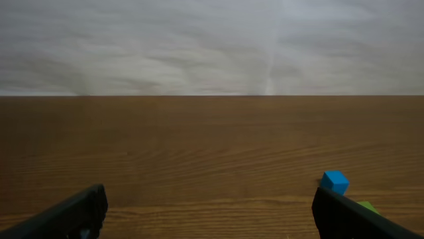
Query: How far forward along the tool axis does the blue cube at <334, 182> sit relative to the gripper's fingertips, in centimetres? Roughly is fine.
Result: 19 centimetres
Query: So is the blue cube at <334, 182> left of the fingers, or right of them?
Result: right
